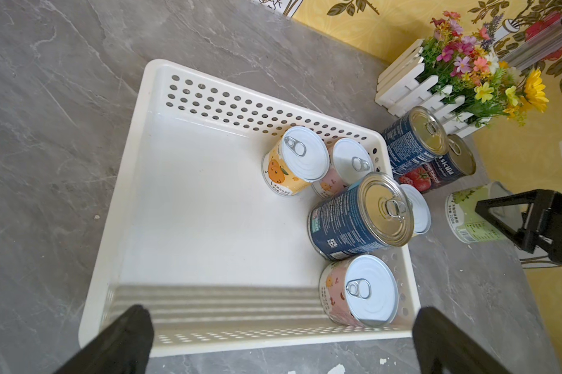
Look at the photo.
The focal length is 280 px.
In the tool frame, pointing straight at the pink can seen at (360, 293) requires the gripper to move down.
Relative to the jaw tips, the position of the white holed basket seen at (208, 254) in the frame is higher.
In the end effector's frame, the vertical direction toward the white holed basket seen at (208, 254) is down.
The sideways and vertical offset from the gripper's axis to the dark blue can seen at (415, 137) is 8.3 inches to the right and 2.7 inches down.
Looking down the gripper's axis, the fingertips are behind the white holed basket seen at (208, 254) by 7.2 inches.
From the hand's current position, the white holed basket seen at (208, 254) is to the left.
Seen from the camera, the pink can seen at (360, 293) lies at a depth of 12.7 inches.
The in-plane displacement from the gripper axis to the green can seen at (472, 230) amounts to 11.0 inches to the right and 6.7 inches down.
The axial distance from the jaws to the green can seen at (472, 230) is 10.0 inches.
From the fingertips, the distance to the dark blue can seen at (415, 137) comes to 15.9 inches.
